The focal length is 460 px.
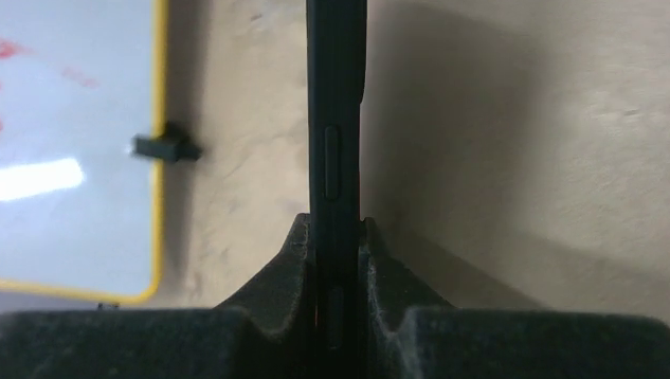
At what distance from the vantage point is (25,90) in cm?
28.3

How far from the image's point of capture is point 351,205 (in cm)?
10.7

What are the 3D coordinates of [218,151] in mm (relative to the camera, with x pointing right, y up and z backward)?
(-72, 23, -285)

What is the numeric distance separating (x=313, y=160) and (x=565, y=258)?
3.00 inches

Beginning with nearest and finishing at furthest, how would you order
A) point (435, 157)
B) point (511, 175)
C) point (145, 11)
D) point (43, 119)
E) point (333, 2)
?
point (333, 2), point (511, 175), point (435, 157), point (145, 11), point (43, 119)

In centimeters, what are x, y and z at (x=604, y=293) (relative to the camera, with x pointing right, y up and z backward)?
(7.1, -2.7, -11.8)

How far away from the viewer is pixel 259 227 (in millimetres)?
253

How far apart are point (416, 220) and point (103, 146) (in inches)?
8.82

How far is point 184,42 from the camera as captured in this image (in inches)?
11.79

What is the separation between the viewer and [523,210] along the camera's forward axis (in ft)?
0.440

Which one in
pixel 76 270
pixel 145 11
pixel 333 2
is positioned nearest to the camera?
pixel 333 2

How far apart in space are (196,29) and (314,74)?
8.88 inches

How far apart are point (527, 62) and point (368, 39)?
0.068 m

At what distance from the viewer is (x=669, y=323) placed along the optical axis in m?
0.108

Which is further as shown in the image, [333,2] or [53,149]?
[53,149]

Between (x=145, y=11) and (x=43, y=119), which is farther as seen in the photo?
(x=43, y=119)

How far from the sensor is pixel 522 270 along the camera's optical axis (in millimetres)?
136

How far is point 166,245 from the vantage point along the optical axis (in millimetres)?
365

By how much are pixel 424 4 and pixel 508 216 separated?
0.252 feet

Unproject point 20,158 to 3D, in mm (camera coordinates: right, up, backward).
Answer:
(-204, 20, -299)

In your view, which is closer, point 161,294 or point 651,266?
point 651,266

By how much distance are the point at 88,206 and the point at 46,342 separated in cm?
31.2

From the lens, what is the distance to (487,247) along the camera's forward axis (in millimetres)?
144
